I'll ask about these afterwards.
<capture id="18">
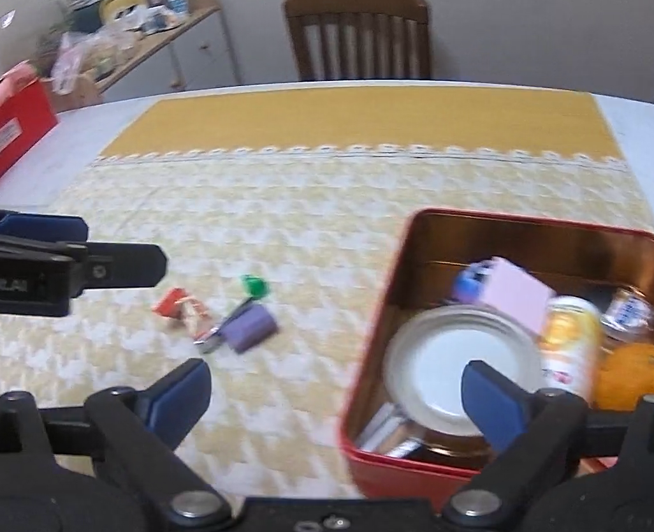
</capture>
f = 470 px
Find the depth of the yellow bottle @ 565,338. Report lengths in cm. 23.4 centimetres.
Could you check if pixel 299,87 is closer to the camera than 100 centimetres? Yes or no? Yes.
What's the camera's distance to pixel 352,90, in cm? 62.4 centimetres.
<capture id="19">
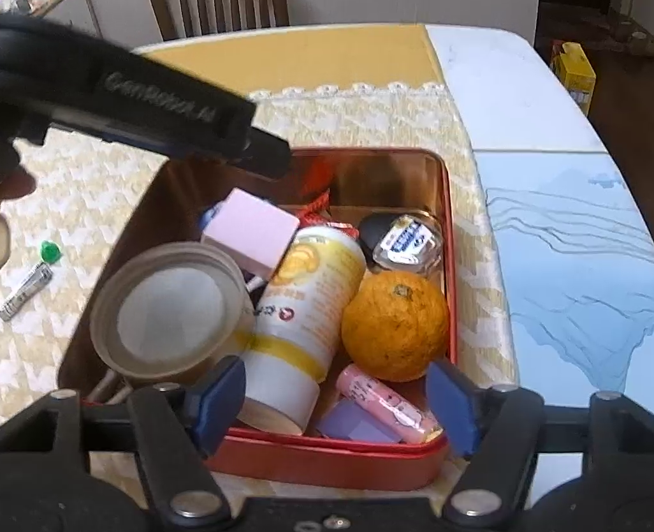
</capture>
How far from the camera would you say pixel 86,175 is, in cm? 40.9 centimetres.
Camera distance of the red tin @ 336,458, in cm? 17.4 centimetres.
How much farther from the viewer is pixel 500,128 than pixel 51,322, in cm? 8.9 centimetres.
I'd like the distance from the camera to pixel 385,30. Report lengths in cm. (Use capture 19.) 53.7 centimetres.
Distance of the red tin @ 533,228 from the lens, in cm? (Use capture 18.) 29.7 centimetres.
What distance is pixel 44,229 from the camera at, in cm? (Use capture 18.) 21.9 centimetres.
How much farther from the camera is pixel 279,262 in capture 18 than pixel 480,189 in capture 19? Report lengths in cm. 6.2 centimetres.
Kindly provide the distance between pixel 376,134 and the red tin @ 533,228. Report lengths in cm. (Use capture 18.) 27.3 centimetres.
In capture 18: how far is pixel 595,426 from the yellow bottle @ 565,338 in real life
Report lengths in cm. 17.3 centimetres.
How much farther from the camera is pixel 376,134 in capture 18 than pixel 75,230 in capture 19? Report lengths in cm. 16.6 centimetres.
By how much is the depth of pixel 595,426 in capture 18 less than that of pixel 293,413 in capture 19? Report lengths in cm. 11.8 centimetres.
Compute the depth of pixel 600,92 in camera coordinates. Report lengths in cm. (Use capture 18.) 113.3 centimetres.
